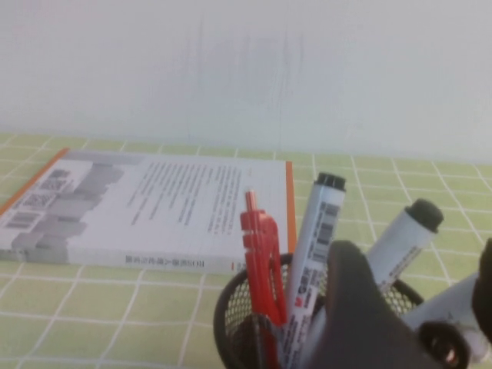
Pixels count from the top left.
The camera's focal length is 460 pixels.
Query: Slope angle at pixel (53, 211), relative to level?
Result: 1°
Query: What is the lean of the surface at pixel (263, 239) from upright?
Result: 32°
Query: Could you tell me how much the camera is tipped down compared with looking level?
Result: 27°
